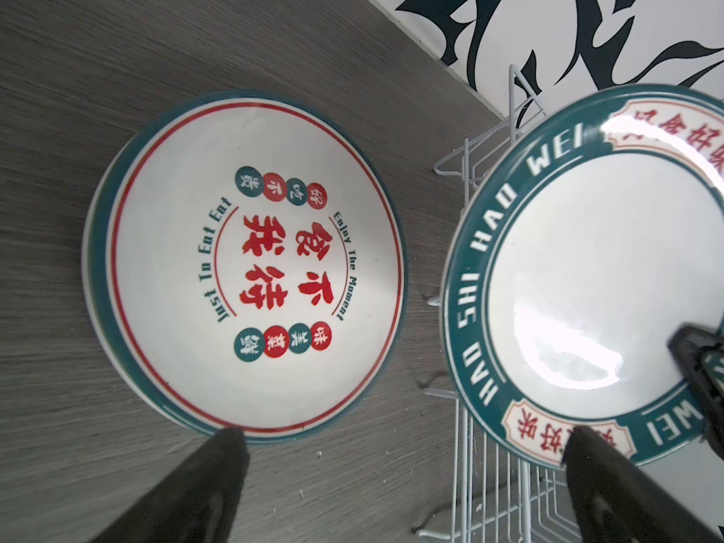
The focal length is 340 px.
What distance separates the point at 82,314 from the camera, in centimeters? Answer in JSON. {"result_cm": 18.6}
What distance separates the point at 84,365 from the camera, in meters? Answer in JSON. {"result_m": 0.184}
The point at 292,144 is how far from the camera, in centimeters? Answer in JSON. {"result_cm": 24.8}
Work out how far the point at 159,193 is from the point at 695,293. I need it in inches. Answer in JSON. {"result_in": 11.3}
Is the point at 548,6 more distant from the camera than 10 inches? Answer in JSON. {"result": true}
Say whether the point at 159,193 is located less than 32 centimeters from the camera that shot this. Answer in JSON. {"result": true}
